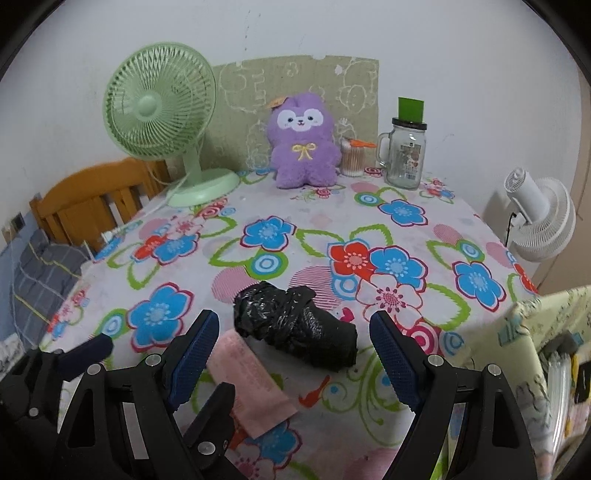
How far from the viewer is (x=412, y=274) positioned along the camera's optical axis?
0.234m

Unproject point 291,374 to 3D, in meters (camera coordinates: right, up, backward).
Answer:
(-0.001, -0.095, -0.160)

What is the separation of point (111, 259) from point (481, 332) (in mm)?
519

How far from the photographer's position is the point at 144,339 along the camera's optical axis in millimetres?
184

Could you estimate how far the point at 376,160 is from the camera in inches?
18.81

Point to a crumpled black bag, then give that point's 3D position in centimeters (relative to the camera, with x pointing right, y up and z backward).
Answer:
(295, 328), at (0.2, -5.6, -16.3)

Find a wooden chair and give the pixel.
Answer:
(92, 199)

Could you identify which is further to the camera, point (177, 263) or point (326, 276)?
point (177, 263)

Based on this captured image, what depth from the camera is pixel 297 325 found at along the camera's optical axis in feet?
0.539

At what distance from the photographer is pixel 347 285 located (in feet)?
0.754

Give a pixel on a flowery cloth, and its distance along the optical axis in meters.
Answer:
[266, 236], 0.308 meters

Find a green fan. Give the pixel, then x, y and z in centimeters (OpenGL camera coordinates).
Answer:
(163, 110), at (-20.4, 22.2, -26.1)

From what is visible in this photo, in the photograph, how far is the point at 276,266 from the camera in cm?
26.1

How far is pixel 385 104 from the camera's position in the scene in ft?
1.407

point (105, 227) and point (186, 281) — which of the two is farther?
point (105, 227)

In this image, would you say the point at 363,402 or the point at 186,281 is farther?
the point at 186,281

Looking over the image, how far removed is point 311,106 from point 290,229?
0.292 metres

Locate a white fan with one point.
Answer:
(539, 221)

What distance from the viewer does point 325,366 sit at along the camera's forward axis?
161mm

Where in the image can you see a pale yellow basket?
(524, 332)

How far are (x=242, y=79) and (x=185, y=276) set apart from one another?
459 mm

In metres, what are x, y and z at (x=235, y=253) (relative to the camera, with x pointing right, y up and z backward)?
(-0.074, 0.000, -0.284)

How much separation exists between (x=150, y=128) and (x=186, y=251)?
0.709 ft
